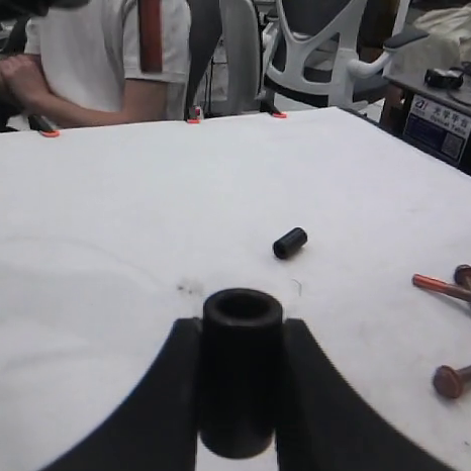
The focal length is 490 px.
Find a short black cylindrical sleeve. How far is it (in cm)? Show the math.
Position in the image: (239, 368)
Edges: (234, 458), (245, 288)
Size in the image = √((245 - 234)² + (458 - 288)²) = 170 px
Actual size ≈ 3.8 cm
Distance from the camera = focal length × actual size / size in the image = 490 × 3.8 / 170 = 11.0 cm
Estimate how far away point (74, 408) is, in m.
0.285
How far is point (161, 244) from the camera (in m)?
0.435
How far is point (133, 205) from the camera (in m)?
0.486
